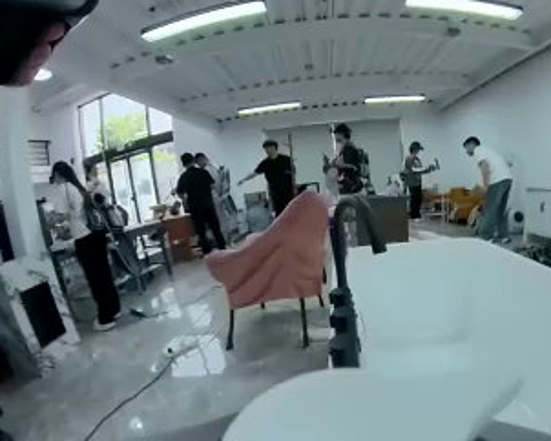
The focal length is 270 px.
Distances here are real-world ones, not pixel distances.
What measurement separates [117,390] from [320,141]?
204.46 inches

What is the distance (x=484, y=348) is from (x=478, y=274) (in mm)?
323

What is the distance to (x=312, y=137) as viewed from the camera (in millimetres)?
5541

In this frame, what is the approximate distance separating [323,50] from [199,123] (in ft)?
9.543

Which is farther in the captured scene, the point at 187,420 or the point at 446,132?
the point at 446,132

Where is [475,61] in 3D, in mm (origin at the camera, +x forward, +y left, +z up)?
(3495, -2993, 2774)

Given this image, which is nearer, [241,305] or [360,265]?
[360,265]

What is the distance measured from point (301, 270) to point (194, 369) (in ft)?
2.702

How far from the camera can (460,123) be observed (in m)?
4.967

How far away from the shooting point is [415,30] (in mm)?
2724

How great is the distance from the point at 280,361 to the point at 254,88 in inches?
185.86

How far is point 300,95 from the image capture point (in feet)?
16.039

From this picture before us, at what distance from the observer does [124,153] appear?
21.696 feet

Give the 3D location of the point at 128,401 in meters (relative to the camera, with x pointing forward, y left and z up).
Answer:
(1.210, 0.808, -0.872)

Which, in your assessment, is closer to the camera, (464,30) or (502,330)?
(502,330)

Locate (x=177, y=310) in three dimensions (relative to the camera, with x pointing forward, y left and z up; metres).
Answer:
(2.372, 0.882, -0.760)

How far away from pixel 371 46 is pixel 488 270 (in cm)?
374.3

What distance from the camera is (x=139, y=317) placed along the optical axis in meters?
2.340

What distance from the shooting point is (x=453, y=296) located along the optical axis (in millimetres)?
1026

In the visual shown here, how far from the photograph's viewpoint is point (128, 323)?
89.29 inches

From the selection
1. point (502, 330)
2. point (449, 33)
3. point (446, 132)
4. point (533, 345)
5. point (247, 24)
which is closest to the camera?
point (533, 345)

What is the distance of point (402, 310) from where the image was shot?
1103 mm

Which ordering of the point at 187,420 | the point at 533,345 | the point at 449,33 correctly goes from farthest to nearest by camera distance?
the point at 449,33 → the point at 187,420 → the point at 533,345
